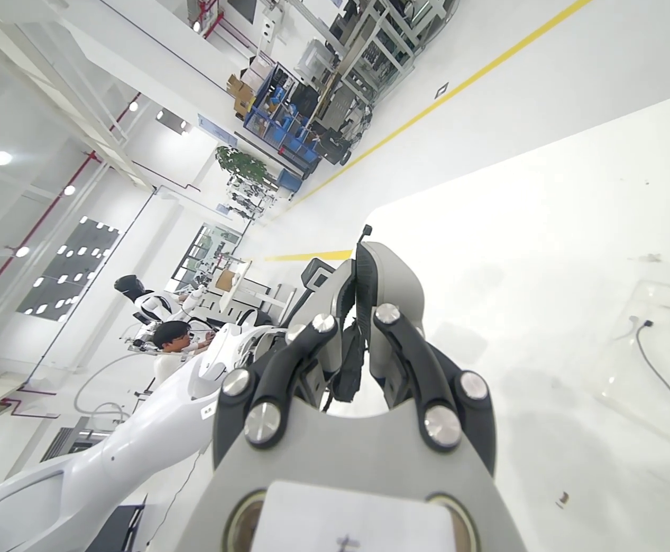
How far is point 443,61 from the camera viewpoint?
7.090 ft

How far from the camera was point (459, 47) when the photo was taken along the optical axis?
2.009m

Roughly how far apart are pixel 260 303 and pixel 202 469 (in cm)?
191.9

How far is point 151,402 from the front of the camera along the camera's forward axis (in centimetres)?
35.0

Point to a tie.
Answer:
[648, 324]

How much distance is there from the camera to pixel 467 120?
1515 mm

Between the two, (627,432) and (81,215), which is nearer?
(627,432)

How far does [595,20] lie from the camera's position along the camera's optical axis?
3.197 feet

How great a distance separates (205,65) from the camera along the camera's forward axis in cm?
400.3

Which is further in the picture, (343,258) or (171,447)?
(343,258)

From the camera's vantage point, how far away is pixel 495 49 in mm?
1543

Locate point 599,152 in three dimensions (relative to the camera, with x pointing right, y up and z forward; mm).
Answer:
(300, 140, 230)

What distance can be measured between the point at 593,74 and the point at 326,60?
369.4 cm

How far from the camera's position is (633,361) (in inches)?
6.59

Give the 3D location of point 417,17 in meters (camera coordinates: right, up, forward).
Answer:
(1.041, 3.259, 2.619)

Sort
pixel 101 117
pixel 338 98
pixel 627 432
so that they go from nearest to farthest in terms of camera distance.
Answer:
1. pixel 627 432
2. pixel 338 98
3. pixel 101 117

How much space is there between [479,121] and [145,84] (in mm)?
5273

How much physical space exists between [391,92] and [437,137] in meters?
2.055
